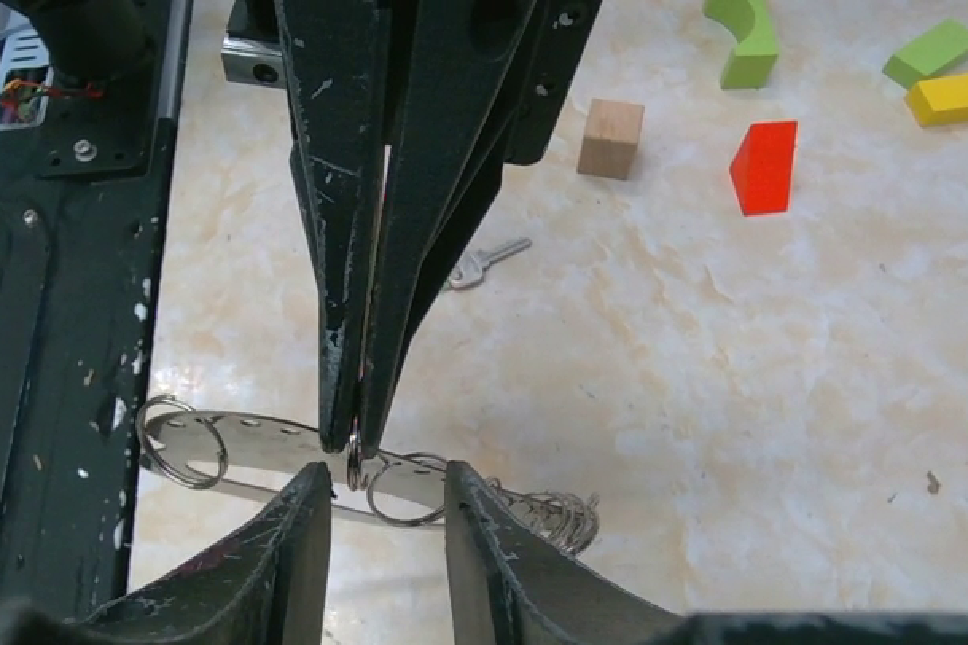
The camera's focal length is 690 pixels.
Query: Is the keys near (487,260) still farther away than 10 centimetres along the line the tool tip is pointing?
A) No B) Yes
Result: B) Yes
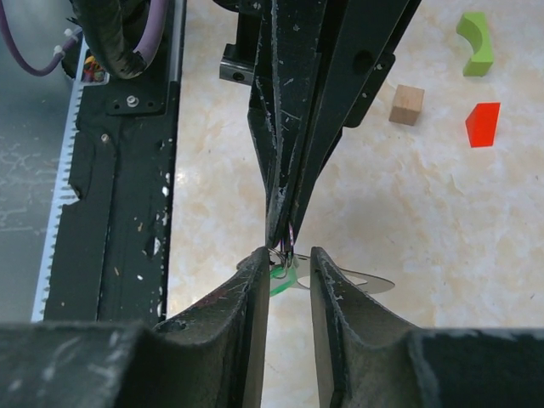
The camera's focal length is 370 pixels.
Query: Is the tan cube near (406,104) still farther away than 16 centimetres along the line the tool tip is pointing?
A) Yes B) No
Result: A) Yes
